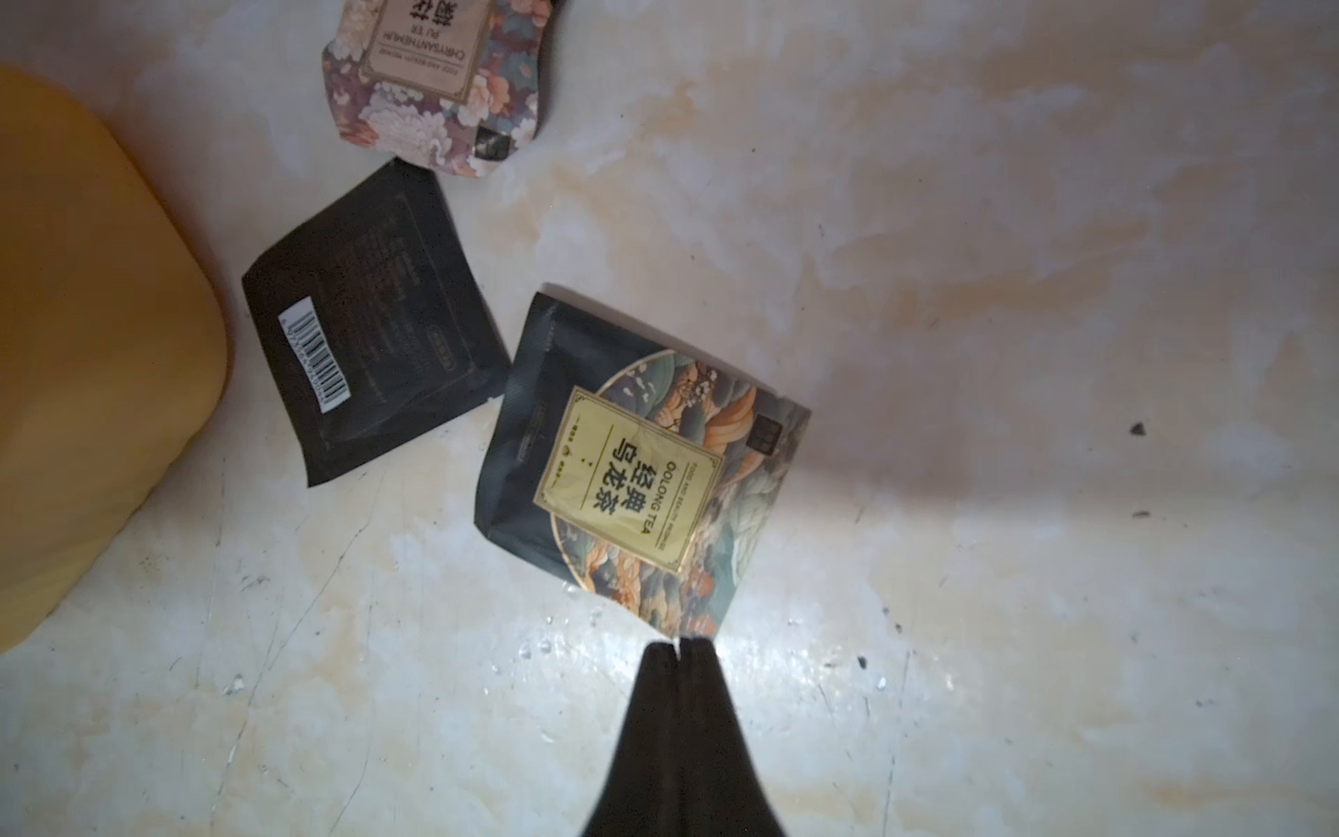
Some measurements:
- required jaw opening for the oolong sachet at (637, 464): 0.091 m.
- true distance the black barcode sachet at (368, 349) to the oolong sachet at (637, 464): 0.104 m.
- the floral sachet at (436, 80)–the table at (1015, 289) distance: 0.175 m.
